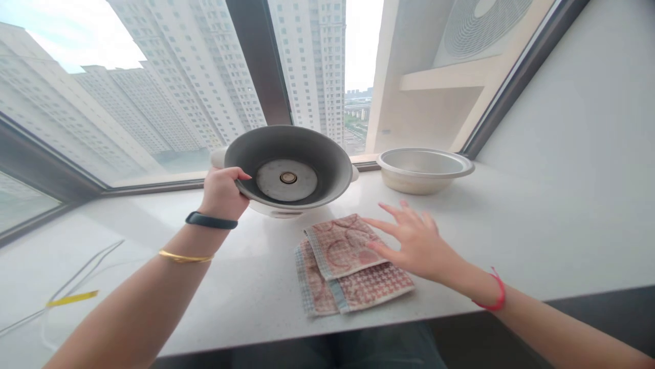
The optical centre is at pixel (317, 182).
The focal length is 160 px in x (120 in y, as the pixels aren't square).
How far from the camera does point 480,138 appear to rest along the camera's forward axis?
57.3cm

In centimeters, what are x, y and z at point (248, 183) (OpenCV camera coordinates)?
(-15.2, 0.3, 34.8)

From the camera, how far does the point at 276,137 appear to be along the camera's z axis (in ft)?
1.05

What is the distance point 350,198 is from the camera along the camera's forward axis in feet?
2.36

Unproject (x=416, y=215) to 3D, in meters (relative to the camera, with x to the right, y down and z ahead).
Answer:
(0.182, 0.079, 0.287)

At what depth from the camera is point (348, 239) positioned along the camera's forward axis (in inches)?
12.89

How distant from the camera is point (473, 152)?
612 millimetres

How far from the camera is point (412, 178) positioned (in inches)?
16.11

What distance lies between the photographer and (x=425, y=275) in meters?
0.20

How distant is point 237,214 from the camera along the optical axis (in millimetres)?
236

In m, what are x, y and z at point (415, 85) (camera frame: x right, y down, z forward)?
(0.617, -0.804, 0.991)

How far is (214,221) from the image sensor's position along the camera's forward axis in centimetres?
21.5

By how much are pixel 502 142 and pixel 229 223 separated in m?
0.83

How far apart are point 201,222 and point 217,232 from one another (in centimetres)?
3.0
